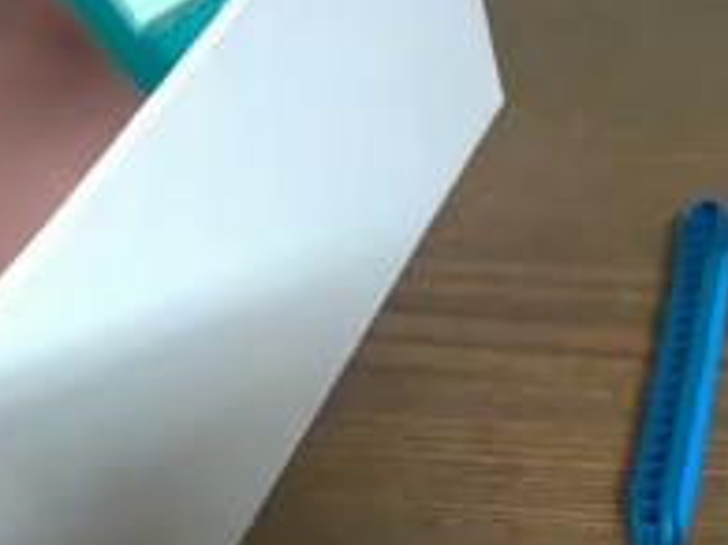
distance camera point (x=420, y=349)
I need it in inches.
11.1 inches
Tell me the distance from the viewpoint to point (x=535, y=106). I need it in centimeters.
33.2 centimeters
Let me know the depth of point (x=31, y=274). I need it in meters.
0.189 meters
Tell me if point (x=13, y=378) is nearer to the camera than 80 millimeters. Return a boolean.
false
